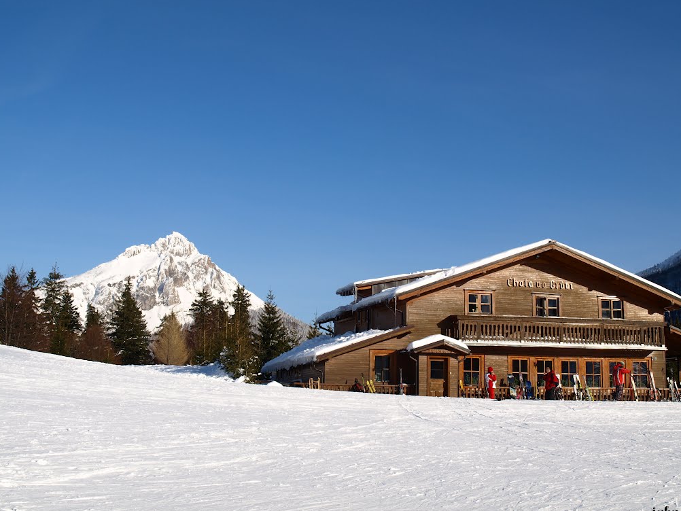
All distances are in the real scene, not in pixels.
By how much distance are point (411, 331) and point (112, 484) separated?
26118 mm

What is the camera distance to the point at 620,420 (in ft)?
68.7

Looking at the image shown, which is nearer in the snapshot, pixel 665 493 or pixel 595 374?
pixel 665 493

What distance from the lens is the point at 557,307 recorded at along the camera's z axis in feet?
123

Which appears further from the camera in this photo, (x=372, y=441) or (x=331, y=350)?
(x=331, y=350)

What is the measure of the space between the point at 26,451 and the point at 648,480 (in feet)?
28.4

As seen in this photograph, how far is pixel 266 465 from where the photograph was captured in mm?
11276

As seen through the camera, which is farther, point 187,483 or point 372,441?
point 372,441

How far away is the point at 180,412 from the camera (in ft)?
59.0

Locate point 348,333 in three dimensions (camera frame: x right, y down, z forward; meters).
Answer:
(0.45, 4.15, 41.36)

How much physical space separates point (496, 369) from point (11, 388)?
2188cm

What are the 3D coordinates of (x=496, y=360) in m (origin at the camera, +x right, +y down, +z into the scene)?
(7.11, 4.79, 35.41)

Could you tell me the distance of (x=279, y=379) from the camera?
43.6 metres

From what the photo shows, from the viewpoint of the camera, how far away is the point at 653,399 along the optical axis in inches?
1335

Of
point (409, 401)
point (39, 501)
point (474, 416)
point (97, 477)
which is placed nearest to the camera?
point (39, 501)

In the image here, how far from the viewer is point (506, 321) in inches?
1373

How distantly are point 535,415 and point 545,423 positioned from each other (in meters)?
2.22

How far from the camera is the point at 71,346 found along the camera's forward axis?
219 ft

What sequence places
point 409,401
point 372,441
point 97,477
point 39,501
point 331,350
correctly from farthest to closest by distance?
point 331,350
point 409,401
point 372,441
point 97,477
point 39,501

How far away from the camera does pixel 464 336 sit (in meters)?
34.4

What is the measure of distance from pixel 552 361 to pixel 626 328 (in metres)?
3.80

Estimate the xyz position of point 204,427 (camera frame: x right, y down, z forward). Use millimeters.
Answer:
(-2672, 3383, 15318)

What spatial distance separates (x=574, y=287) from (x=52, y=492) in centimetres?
3238
